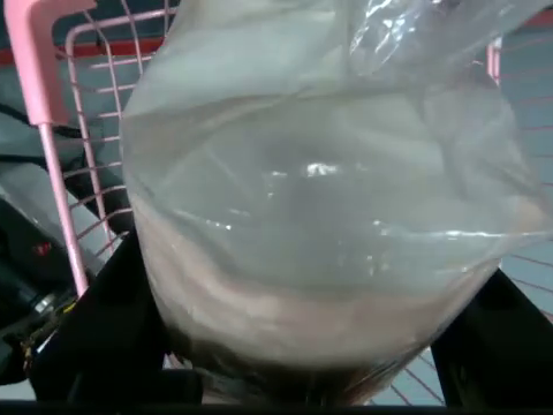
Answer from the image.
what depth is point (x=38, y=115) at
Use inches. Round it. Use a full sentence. The estimated depth of point (x=38, y=115) from the camera is 9 inches.
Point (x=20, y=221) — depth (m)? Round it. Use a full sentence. In camera coordinates, point (x=20, y=221) has a depth of 0.71 metres.
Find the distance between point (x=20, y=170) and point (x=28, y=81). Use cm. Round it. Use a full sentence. Measured in 3D, the distance from point (x=20, y=170) to point (x=28, y=81) is 55 centimetres.
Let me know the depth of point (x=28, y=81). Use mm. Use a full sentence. The distance between the lens and point (x=28, y=81) is 224 millimetres.
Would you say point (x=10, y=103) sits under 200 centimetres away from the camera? yes
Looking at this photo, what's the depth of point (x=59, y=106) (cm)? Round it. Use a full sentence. Along the camera's viewing axis, point (x=59, y=106) is 23 centimetres out.
